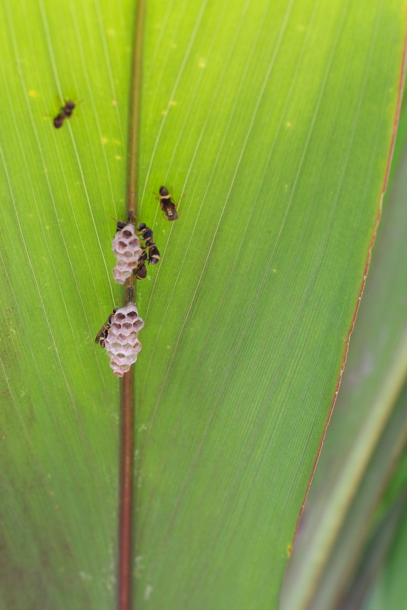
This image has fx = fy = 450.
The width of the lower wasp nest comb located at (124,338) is 0.3in.
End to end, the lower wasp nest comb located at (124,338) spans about 0.7in.
